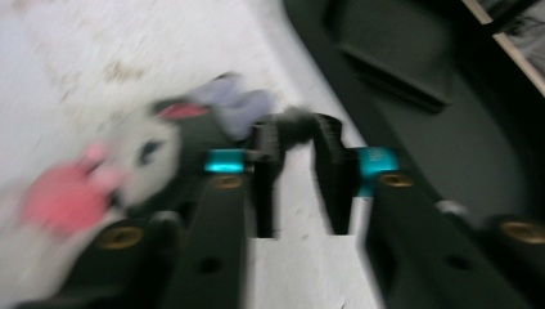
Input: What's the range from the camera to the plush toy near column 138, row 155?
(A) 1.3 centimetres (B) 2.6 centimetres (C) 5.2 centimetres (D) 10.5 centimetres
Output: D
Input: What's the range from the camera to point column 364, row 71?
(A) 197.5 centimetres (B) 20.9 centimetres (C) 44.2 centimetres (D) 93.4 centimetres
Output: B
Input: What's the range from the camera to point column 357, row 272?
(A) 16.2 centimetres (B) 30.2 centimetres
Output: A
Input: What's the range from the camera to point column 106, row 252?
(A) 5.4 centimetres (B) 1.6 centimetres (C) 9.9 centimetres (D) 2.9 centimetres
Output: A
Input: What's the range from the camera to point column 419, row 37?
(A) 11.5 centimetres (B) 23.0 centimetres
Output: B
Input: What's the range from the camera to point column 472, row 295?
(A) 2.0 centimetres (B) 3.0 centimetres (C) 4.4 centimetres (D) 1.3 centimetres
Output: C
